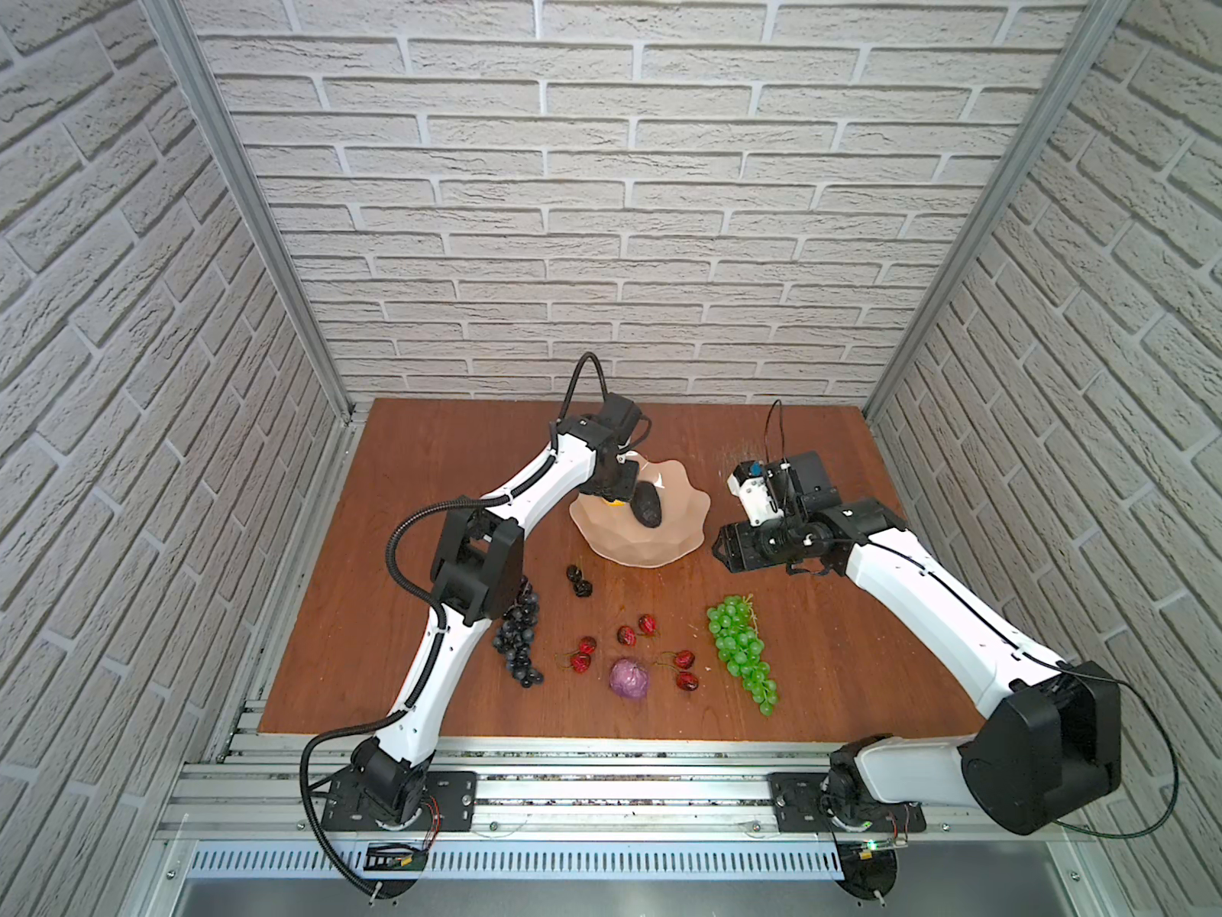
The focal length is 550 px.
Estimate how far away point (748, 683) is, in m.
0.847
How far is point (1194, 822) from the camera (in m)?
0.611
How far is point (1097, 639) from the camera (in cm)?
72.5
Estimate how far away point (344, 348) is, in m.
1.153
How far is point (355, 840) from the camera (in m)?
0.726
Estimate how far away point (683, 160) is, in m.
0.876
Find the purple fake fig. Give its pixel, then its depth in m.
(629, 679), 0.818 m
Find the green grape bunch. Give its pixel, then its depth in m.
(734, 622), 0.884 m
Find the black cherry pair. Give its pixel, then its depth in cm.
(581, 588), 94.1 cm
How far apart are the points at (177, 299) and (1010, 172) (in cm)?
124.5
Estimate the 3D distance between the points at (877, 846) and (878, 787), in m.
0.177
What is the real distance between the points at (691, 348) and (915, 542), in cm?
71.1
